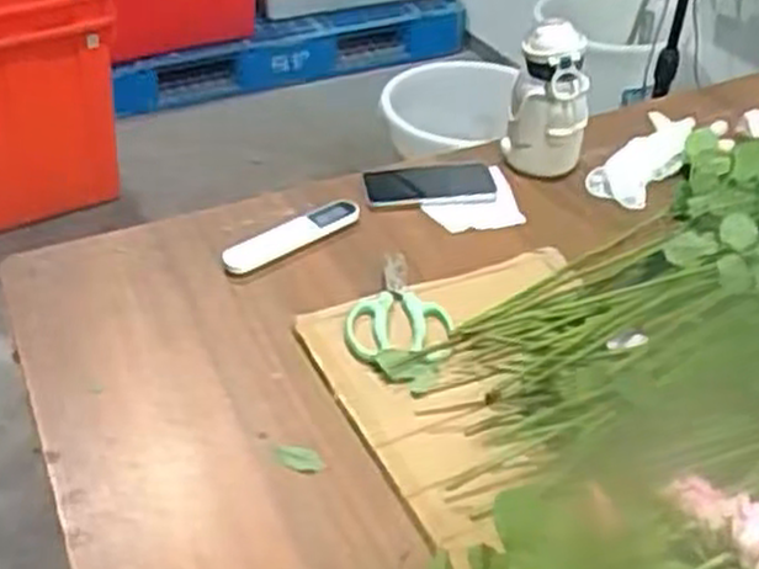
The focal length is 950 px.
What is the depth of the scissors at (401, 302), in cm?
92.1
